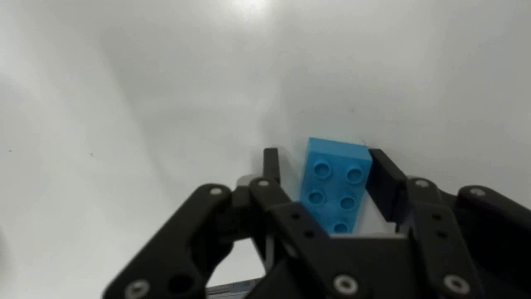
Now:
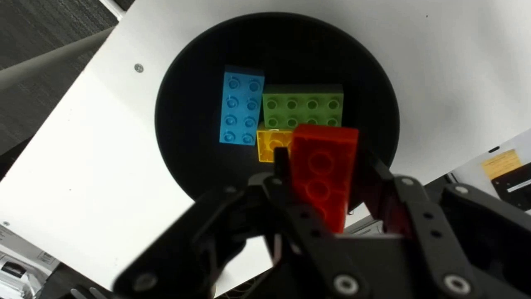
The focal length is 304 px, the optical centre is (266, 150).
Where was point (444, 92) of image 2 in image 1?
[48, 231]
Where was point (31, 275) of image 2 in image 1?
out of view
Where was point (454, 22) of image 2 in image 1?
[44, 166]
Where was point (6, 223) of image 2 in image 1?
out of view
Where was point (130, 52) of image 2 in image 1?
out of view
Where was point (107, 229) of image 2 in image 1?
out of view
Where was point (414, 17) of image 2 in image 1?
[2, 145]
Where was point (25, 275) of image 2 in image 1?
out of view
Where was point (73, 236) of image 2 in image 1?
out of view
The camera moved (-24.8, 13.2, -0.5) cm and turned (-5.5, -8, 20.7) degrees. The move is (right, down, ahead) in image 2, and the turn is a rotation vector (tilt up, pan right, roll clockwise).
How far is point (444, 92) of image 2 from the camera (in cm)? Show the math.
Match in image 1: (48, 231)
Lens distortion: small
Corrected for the turn = (48, 231) rotated by (5.5, 8, -20.7) degrees = (143, 253)
Disparity in x = 143 - 444 = -301 px
Pixels from centre = 143 - 266 = -123 px
Depth = (focal length × move right - pixels from centre × move ahead) / disparity = (304 × (-24.8) - (-123) × (-0.5)) / (-301) = (-7539.2 - 61.5) / (-301) = -7600.7 / (-301) = 25.3 cm
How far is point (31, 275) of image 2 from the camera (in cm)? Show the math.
Match in image 1: out of view, so can't triangulate
Depth by eye ≈ 77.9 cm
